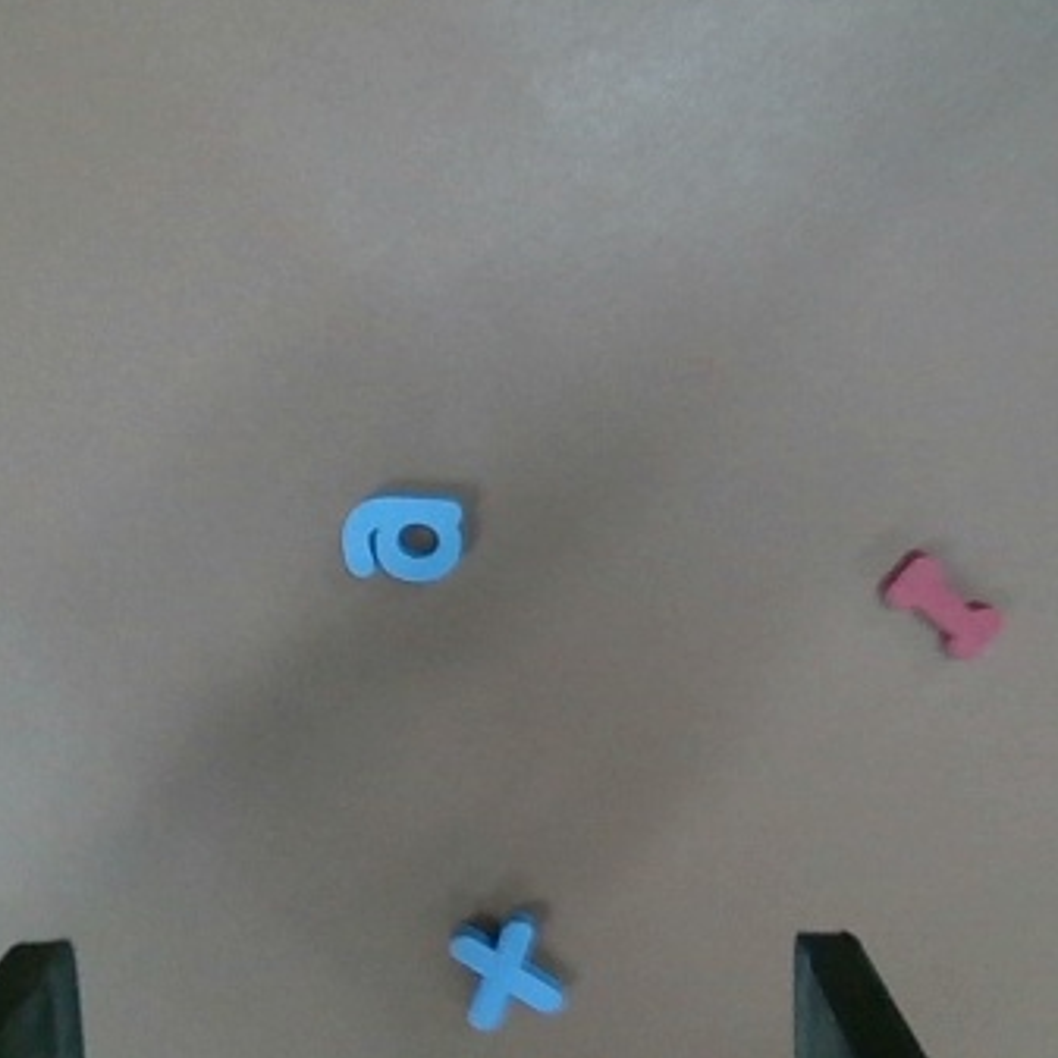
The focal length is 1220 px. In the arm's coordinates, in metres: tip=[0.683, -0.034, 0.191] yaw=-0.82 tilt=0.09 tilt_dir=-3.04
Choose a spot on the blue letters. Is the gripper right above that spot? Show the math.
Blue letters: pixel (409, 541)
Spot straight below the gripper: (509, 597)
Error right in the picture ≈ -0.029 m
Error up in the picture ≈ 0.017 m
Picture right, in the arm's axes = (cos(yaw), sin(yaw)) = (cos(-0.82), sin(-0.82)) = (0.682, -0.731)
Picture up, in the arm's axes = (-sin(yaw), cos(yaw)) = (0.731, 0.682)
Move = error right · picture right + error up · picture up = -0.029 · (0.682, -0.731) + 0.017 · (0.731, 0.682) = (-0.007, 0.033) m
Target = tip + move = (0.683, -0.034) + (-0.007, 0.033) = (0.676, -0.001) m
Distance to move = √((-0.007)² + 0.033²) = 0.034 m
Lined up (within 0.02 m)? 0.034 ≥ 0.02, so no
